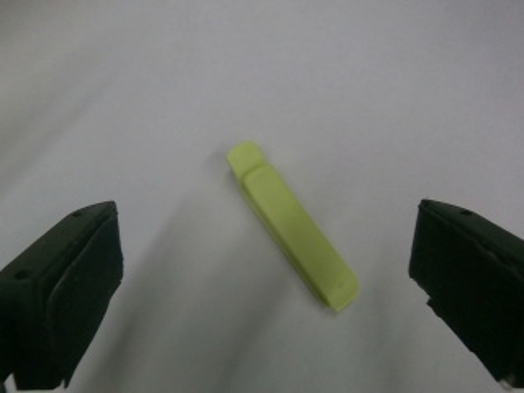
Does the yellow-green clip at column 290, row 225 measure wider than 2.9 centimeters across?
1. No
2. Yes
1. No
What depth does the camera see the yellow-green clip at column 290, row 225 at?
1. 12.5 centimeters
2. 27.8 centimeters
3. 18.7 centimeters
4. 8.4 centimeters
1. 12.5 centimeters
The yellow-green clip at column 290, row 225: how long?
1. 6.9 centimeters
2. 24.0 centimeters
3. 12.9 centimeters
1. 6.9 centimeters
